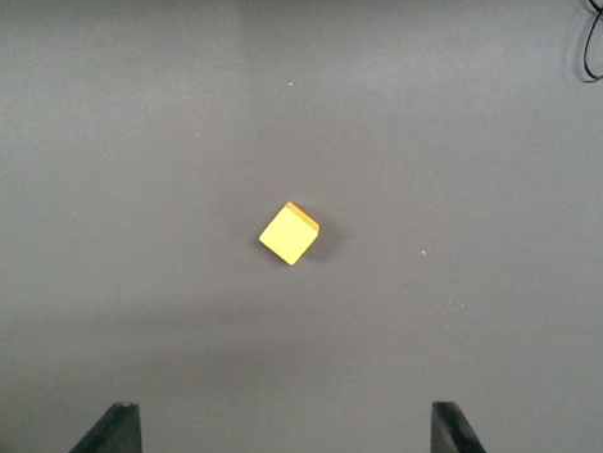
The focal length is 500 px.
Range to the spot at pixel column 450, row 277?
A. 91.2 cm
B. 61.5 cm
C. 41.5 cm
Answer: B.
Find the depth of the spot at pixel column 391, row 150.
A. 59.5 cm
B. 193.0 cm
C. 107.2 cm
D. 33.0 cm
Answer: A.
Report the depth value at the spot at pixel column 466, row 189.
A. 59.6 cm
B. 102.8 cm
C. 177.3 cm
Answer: A.
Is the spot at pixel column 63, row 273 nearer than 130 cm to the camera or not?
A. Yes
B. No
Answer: A.
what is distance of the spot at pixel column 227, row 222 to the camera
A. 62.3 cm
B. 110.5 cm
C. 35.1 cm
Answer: A.
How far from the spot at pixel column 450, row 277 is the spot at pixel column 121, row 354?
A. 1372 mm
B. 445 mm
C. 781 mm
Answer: B.
